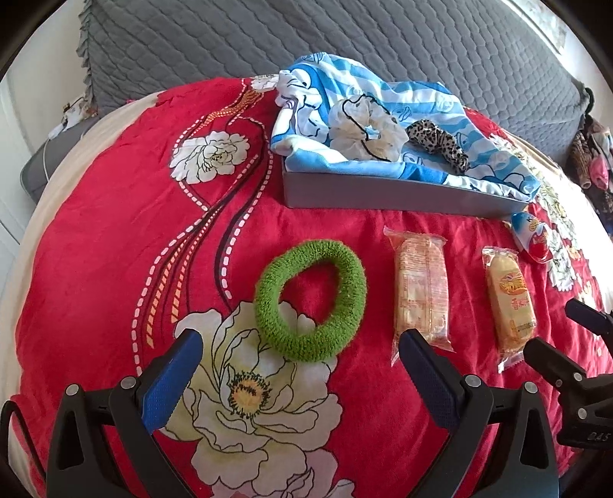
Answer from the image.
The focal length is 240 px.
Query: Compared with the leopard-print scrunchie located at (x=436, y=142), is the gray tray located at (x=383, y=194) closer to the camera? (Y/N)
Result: Y
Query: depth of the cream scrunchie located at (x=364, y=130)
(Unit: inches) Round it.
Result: 8 inches
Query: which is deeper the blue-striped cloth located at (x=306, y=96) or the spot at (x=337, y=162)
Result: the blue-striped cloth located at (x=306, y=96)
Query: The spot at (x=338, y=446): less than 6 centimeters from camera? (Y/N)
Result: N
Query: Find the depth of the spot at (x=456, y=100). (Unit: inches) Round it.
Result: 10 inches
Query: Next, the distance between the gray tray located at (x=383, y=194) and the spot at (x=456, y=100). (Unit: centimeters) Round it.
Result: 28 centimeters
